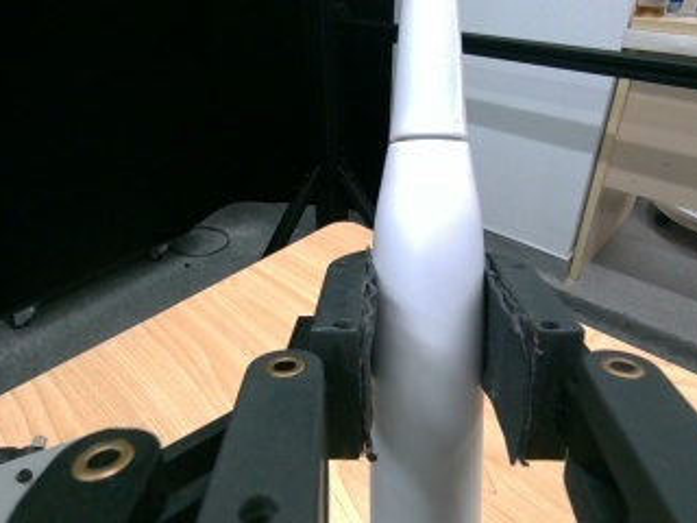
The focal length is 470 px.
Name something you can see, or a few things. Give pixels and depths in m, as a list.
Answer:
- white toothbrush (425,327): 0.091 m

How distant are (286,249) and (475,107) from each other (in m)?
1.046

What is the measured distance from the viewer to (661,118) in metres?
1.055

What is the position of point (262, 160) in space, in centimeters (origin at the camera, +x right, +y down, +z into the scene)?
(-31.4, -37.5, 178.1)

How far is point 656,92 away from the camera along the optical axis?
1.038 meters

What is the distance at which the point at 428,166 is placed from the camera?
0.092 m

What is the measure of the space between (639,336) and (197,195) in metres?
1.420

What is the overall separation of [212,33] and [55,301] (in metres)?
0.941

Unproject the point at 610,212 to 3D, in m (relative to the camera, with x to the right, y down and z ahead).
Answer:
(0.823, -0.154, 1.416)

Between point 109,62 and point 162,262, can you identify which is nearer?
point 109,62

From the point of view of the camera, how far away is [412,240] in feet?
0.298

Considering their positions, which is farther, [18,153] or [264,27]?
[264,27]

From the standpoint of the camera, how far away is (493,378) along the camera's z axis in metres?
0.091

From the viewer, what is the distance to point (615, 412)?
0.189 feet

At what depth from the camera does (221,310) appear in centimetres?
43.8

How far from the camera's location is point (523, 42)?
3.072 ft

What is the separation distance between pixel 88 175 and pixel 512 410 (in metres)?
1.501

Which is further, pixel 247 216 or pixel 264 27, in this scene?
pixel 247 216
